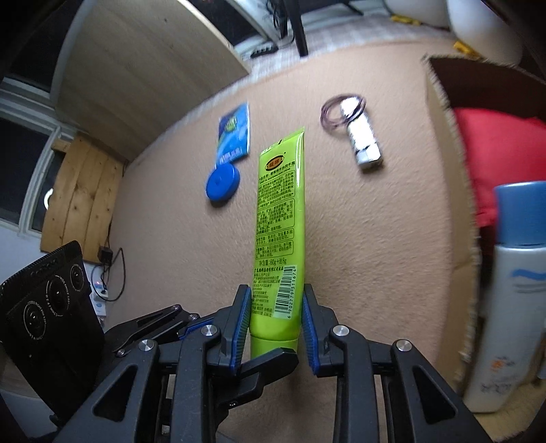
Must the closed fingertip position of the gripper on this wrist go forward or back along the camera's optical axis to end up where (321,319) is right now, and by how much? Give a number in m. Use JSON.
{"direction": "back", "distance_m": 0.042}

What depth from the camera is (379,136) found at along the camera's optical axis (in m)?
0.161

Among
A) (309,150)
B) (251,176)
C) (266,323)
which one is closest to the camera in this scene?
(266,323)

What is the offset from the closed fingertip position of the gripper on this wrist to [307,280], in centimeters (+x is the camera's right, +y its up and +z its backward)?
(2.7, 0.0, -4.5)

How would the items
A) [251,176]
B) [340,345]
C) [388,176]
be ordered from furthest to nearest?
[251,176] → [388,176] → [340,345]

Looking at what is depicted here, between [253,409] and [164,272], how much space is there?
240mm

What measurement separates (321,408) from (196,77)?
54.5 cm

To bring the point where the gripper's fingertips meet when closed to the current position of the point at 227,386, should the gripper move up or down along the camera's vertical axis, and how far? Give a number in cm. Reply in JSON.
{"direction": "down", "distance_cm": 3.1}

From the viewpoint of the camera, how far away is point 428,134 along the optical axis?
0.440 feet

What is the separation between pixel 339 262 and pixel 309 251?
0.092 ft

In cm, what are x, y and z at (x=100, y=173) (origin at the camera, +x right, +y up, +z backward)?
(-64.3, 23.6, -55.9)

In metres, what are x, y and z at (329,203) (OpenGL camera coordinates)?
(0.048, 0.029, -0.177)

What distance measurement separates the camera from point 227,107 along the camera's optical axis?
31.1 cm

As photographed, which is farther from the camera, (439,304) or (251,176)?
(251,176)

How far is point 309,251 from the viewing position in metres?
0.179

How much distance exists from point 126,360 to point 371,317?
154 mm

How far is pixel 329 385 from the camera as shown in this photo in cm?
14.0

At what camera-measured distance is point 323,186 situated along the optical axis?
7.23 inches

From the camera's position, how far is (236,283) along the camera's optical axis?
215mm

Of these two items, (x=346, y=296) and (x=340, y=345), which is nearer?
(x=340, y=345)

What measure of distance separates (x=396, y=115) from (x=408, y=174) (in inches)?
2.65

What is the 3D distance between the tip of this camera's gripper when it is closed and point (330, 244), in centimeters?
6.7

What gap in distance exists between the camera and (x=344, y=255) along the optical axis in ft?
0.529

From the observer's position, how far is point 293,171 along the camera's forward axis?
0.123 meters

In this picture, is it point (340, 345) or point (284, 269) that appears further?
point (284, 269)

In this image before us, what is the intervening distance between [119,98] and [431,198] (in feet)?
2.119

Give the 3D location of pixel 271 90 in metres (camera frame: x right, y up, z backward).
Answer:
(-0.004, 0.218, -0.258)
